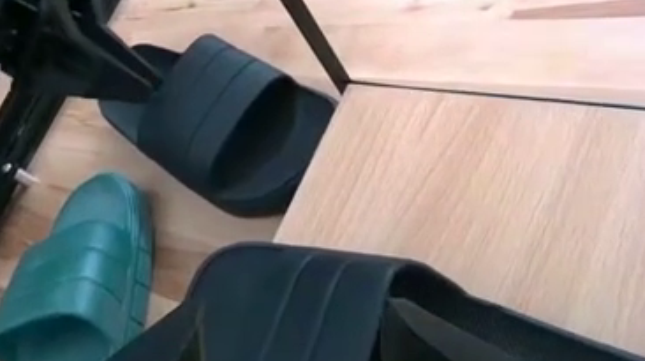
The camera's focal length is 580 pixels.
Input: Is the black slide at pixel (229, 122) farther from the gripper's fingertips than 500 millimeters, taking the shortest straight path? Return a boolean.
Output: false
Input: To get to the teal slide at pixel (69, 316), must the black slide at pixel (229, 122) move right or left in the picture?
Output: left
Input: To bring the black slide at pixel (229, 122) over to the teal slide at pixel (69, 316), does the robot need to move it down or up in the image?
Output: down
